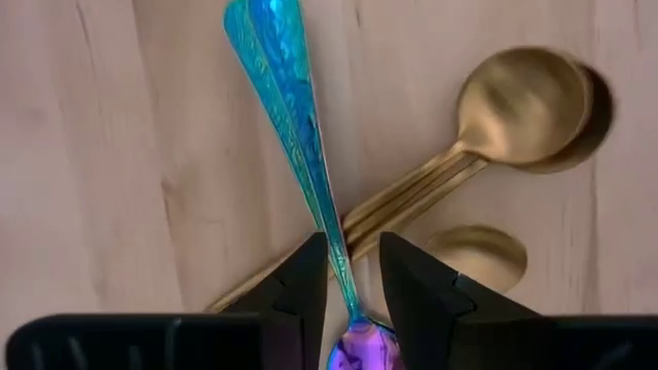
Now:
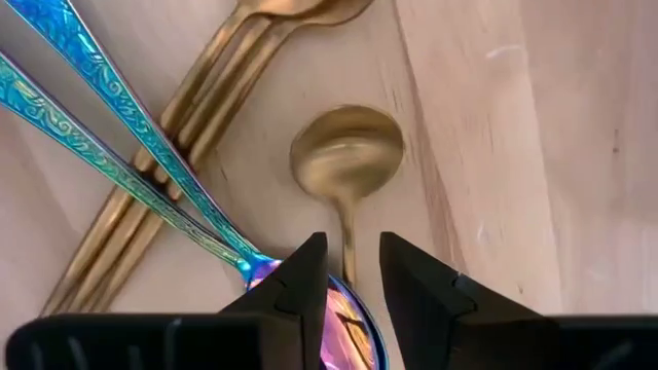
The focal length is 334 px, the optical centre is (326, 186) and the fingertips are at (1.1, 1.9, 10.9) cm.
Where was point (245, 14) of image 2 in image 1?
[457, 150]
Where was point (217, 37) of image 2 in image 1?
[428, 162]
